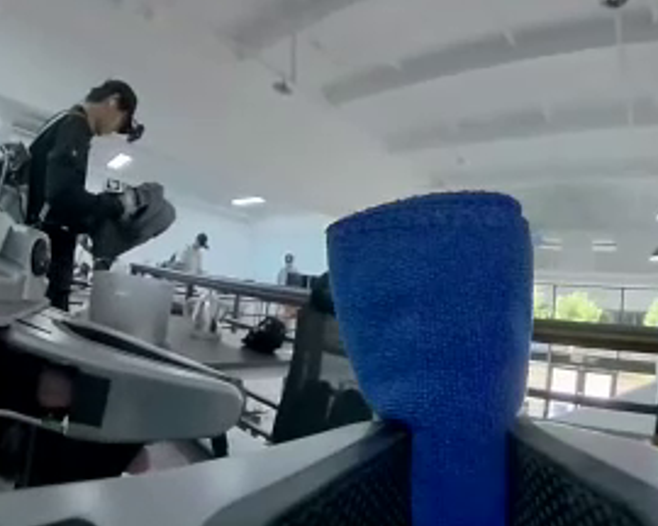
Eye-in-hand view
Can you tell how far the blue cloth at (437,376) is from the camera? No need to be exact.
9 centimetres.
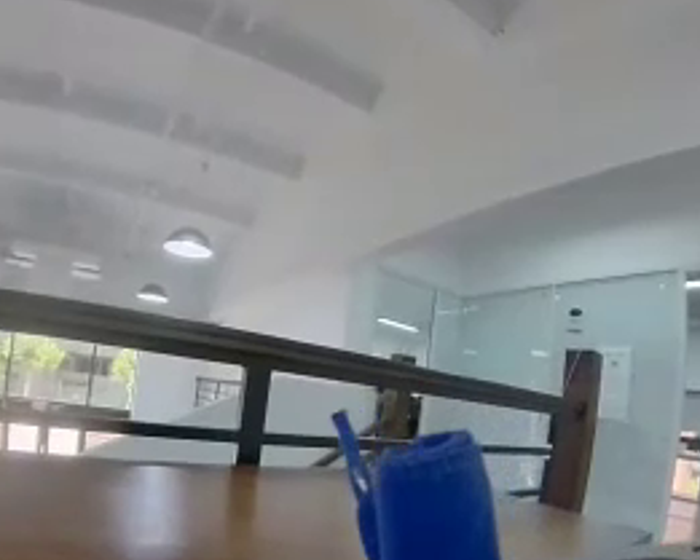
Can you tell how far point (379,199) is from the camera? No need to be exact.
357 centimetres.
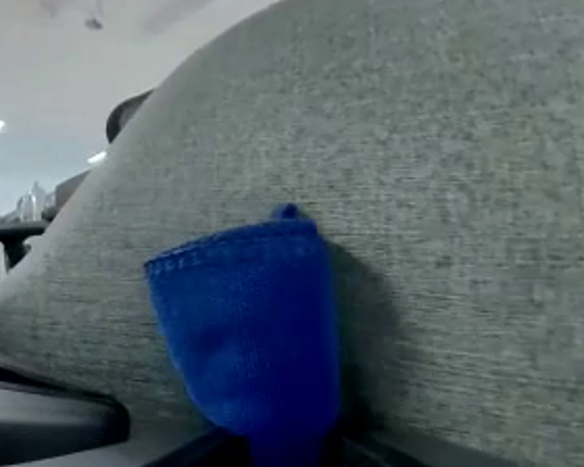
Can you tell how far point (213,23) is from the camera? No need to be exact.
404 centimetres.
